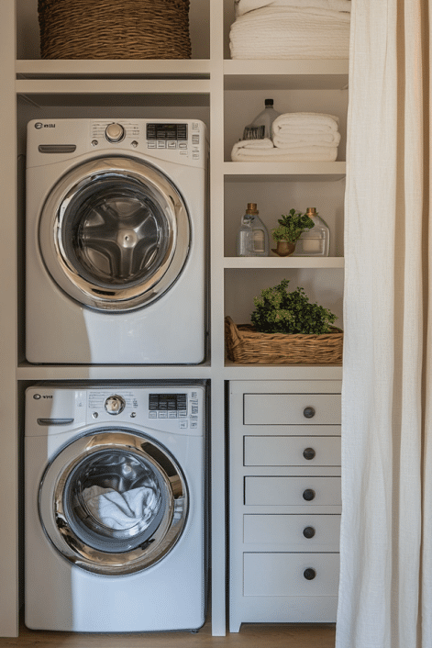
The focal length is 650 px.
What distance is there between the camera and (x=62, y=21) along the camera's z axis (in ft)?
6.77

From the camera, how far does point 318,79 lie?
7.15ft

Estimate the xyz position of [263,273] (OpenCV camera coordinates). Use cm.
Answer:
(19, -20, 259)

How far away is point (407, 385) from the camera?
1.69m

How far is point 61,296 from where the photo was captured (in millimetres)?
2101

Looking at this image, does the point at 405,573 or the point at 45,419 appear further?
the point at 45,419

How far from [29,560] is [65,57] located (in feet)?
5.38

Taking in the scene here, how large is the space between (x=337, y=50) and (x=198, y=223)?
719mm

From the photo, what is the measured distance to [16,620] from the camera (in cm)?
219

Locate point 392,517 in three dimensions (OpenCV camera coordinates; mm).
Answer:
(459, 500, 1738)

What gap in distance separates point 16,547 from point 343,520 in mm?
1088

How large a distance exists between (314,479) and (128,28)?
158 centimetres

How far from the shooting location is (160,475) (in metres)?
2.13

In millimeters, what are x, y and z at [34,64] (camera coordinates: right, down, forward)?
(-585, -834, 2043)

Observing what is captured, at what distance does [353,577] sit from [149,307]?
98 cm

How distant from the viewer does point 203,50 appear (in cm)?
254

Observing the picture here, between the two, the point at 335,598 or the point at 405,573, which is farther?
the point at 335,598

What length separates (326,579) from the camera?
220 centimetres

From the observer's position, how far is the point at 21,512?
2.25 meters

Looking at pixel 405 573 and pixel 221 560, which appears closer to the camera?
pixel 405 573

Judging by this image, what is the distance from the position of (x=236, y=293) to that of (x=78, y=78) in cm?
100
